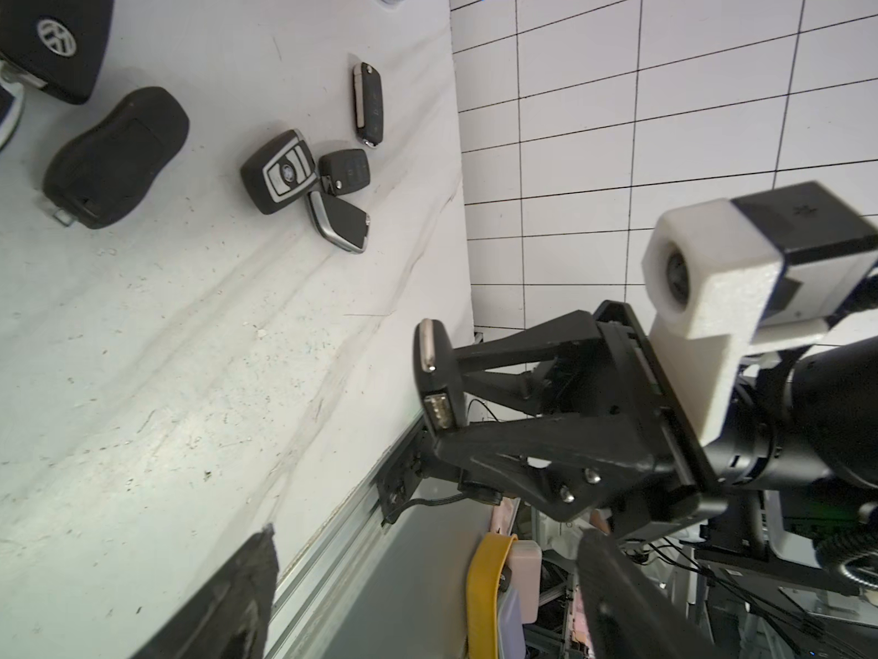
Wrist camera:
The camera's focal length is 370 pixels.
Prompt: Aligning with the VW key fob at (49, 35). Lateral correction? Vertical correction?
A: left by 16 cm, down by 12 cm
B: left by 16 cm, up by 12 cm
C: right by 16 cm, down by 12 cm
D: right by 16 cm, up by 12 cm
Response: B

Prompt: In the eye-in-hand camera, how far vertically is the black flip car key at (104, 167) from the gripper's approach line?
A: up by 7 cm
B: down by 7 cm
Response: A

Prompt: What distance separates the VW key fob at (49, 35) from the camera?
A: 9 cm
B: 16 cm
Response: B

Prompt: Check: the buttoned car key at (344, 164) lies to the left of the end effector?
A: Yes
B: No
Response: A

Prompt: In the wrist camera, up or down from the end effector centerline, how far is the buttoned car key at (344, 164)?
A: down by 6 cm
B: up by 6 cm
Response: B

Prompt: What's the lateral misalignment of the black flip car key at (104, 167) relative to the jaws?
A: right by 15 cm
B: left by 15 cm
Response: B

Prompt: From the fingertips, how far forward (along the gripper axis) is the black flip car key at (104, 167)?
A: 9 cm
B: 12 cm
C: 18 cm
Response: B

